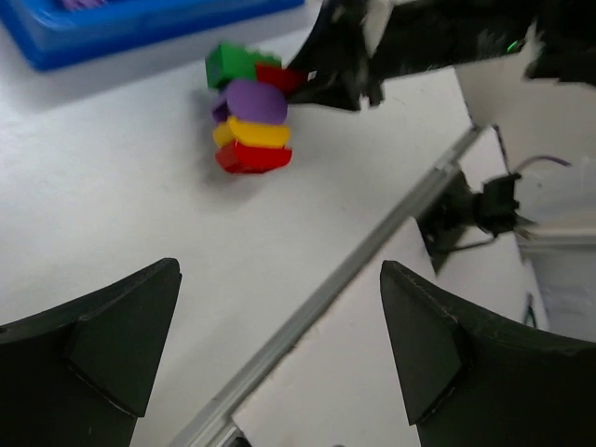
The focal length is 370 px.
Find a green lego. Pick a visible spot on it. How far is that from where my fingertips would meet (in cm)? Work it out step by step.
Where the fingertips would meet: pixel (277, 268), depth ≈ 14.9 cm
Green lego: pixel (230, 60), depth ≈ 30.2 cm
Forward = object depth - fingertip depth = 30.2 - 14.9 = 15.3 cm
Right of the fingertips ≈ -4.5 cm
Down from the fingertips ≈ -15.5 cm
Straight-line distance = sqrt(forward^2 + right^2 + down^2) = sqrt(15.3^2 + (-4.5)^2 + (-15.5)^2) = 22.2 cm
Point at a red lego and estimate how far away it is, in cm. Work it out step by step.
Location: (238, 158)
Edge pixels: (216, 153), (287, 164)
Apparent size = sqrt((287 - 216)^2 + (164 - 153)^2) = 72 px
Real size ≈ 6.3 cm
Depth = focal length * real size / apparent size = 370 * 6.3 / 72 = 32.4 cm
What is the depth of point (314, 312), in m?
0.46
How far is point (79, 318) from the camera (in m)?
0.09
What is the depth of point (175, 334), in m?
0.35
